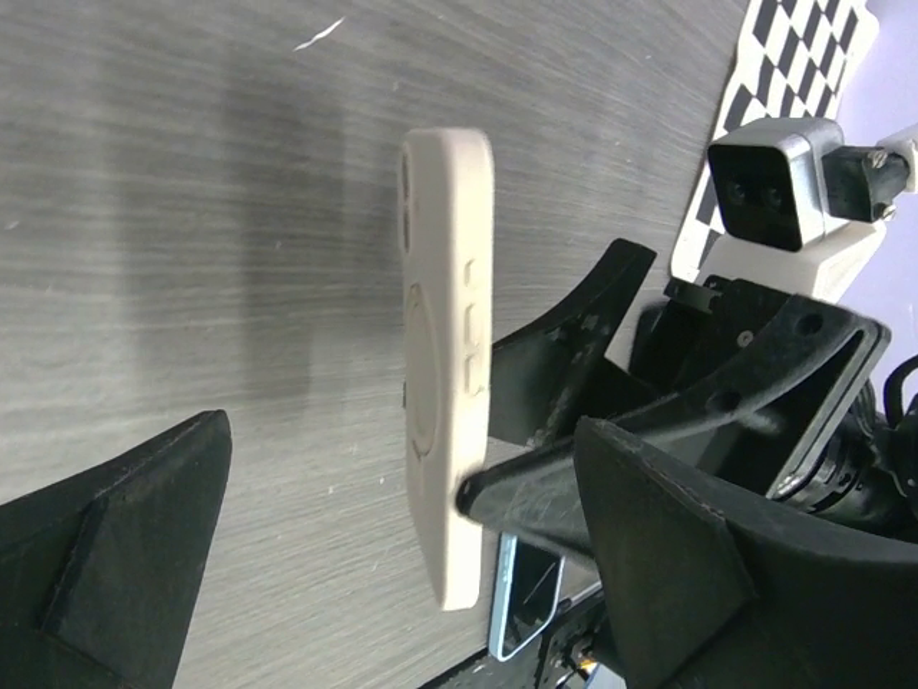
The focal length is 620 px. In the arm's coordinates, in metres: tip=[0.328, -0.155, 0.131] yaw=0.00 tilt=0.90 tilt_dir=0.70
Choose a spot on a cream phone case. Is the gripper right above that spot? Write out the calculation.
Cream phone case: at (446, 178)
Spot straight below the gripper: (181, 318)
Offset right in the picture ~ 0.026 m
Offset up in the picture ~ 0.055 m
Picture right, in the arm's axes = (cos(yaw), sin(yaw)) = (cos(0.00), sin(0.00)) = (1.000, 0.000)
Picture up, in the arm's axes = (-sin(yaw), cos(yaw)) = (0.000, 1.000)
Move = offset right * picture right + offset up * picture up = 0.026 * (1.000, 0.000) + 0.055 * (0.000, 1.000) = (0.026, 0.055) m
Target = tip + move = (0.328, -0.155) + (0.026, 0.055) = (0.354, -0.100) m
Length of the move = sqrt(0.026**2 + 0.055**2) = 0.061 m
Lined up (within 0.02 m)? 0.061 >= 0.02, so no
